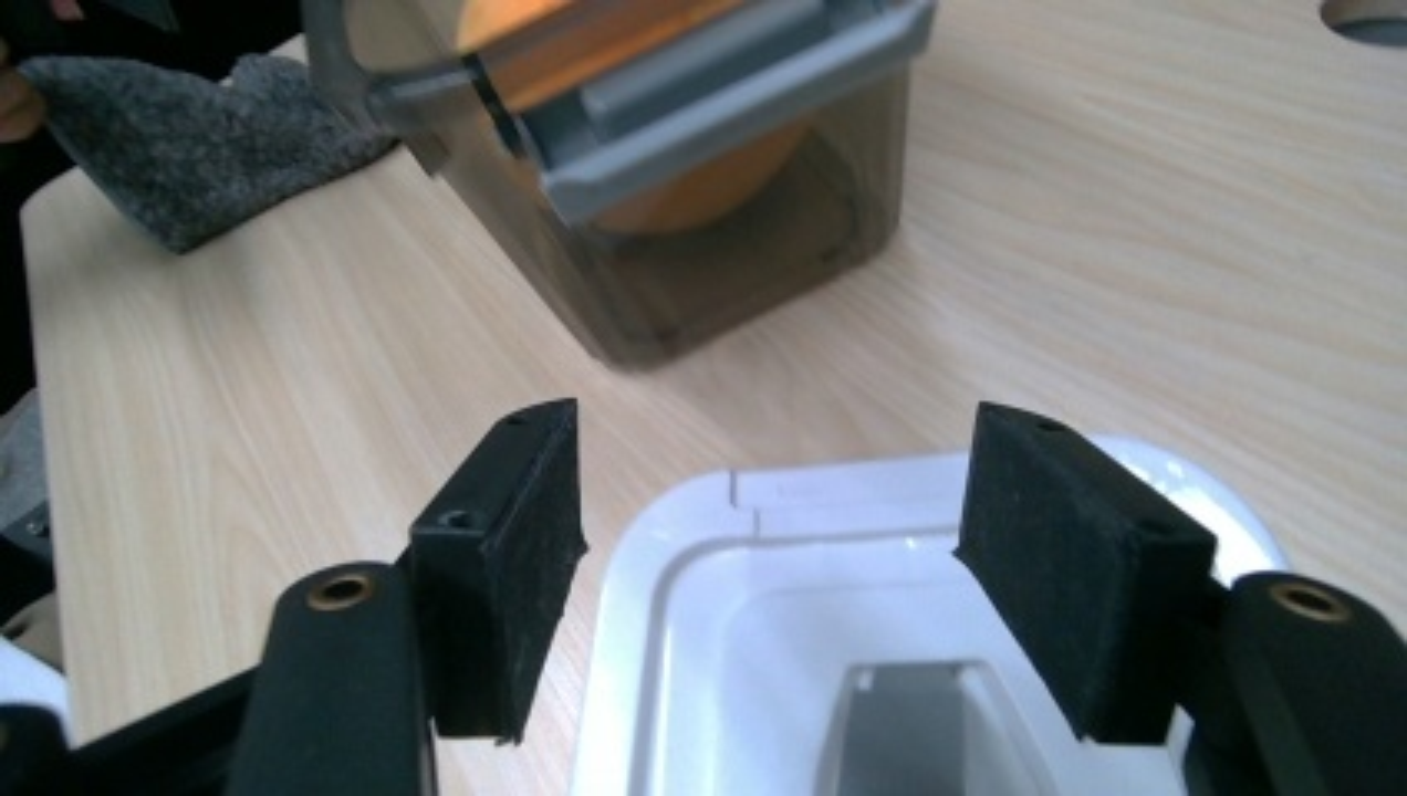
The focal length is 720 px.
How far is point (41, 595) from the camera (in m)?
0.507
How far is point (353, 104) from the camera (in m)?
0.154
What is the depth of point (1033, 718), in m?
0.168
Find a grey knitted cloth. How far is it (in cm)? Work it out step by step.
Pixel: (197, 150)
Opposite edges: (205, 81), (205, 237)
Apparent span = 237 − 81 = 156 px
Actual span ≈ 7.9 cm
Depth = focal length × actual span ÷ apparent span = 720 × 7.9 ÷ 156 = 36.5 cm
